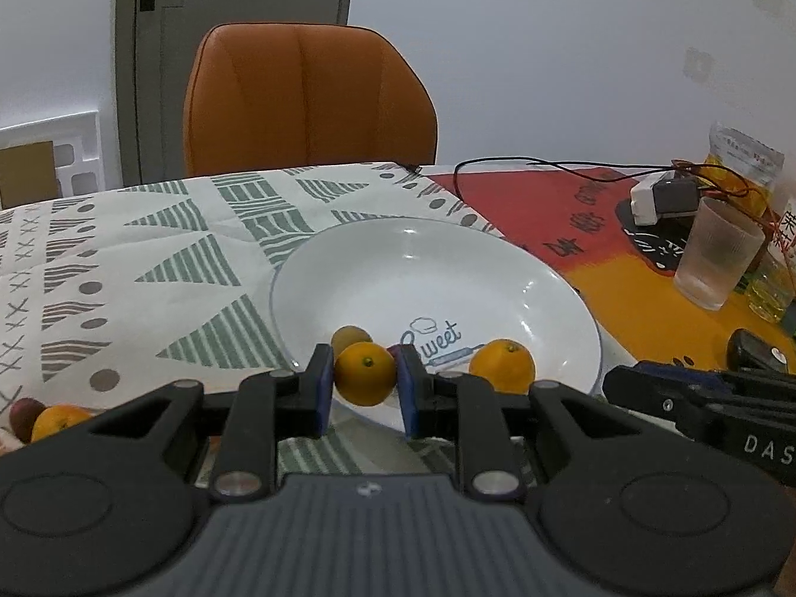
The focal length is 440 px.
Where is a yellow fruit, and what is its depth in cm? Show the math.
Location: (366, 374)
Endpoints: (365, 342), (365, 406)
Span in the image = 406 - 342 = 64 px
Physical span: about 2.0 cm
Distance = focal length * physical span / span in the image = 440 * 2.0 / 64 = 13.8 cm
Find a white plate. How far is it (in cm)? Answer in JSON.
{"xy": [435, 286], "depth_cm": 32.7}
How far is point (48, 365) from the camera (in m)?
0.204
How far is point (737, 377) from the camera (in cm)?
15.9
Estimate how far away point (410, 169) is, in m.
0.521
